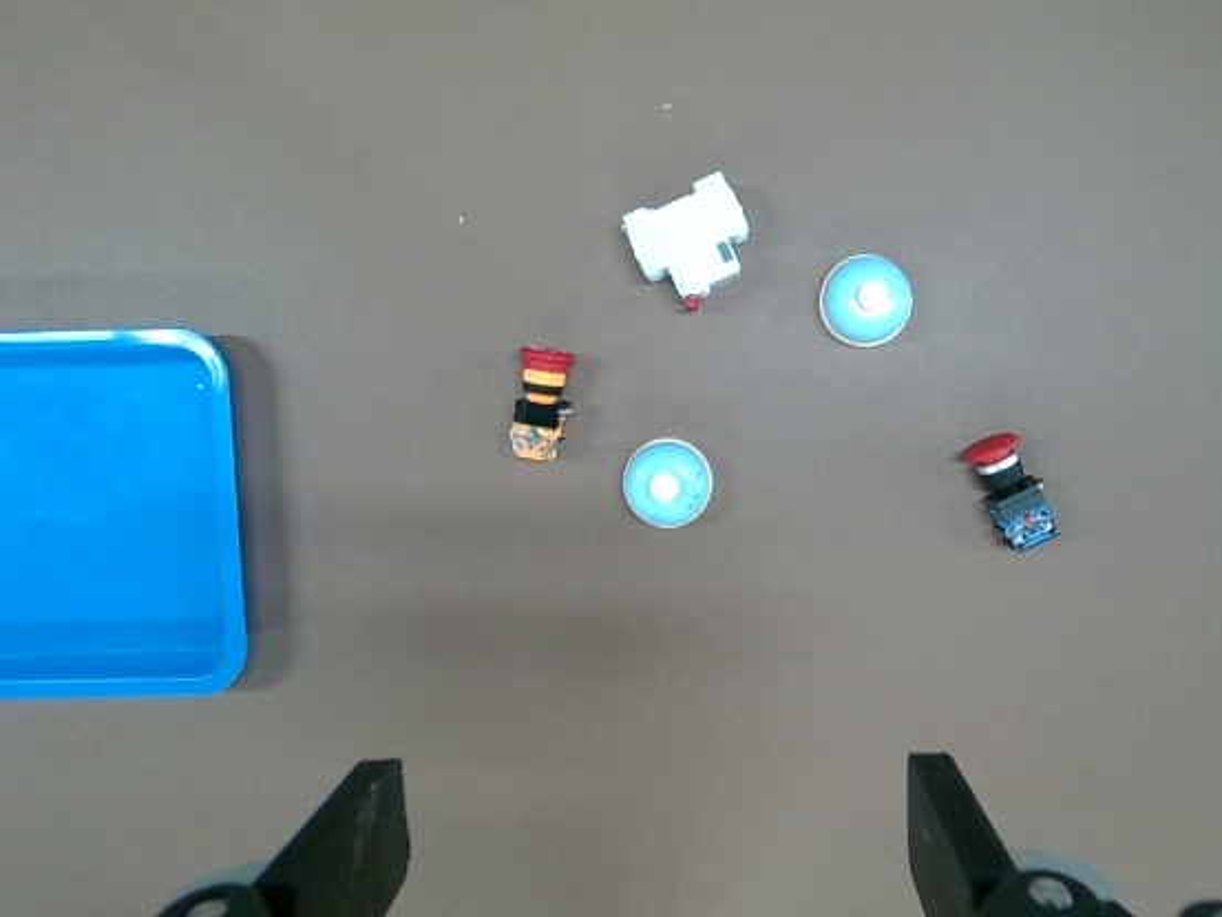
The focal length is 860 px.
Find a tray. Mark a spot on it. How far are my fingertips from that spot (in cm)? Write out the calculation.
Where the fingertips would meet: at (655, 772), depth ≈ 16.4 cm
Tray: at (120, 529), depth ≈ 63.5 cm
Ahead = object depth − fingertip depth = 63.5 − 16.4 = 47.1 cm
Right of the fingertips ≈ -43.2 cm
Down from the fingertips ≈ -0.8 cm
Straight-line distance = √(ahead² + right² + down²) = √(47.1² + (-43.2)² + (-0.8)²) = 63.9 cm
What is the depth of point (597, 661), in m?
0.64
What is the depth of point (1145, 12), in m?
0.59
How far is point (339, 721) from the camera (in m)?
0.65
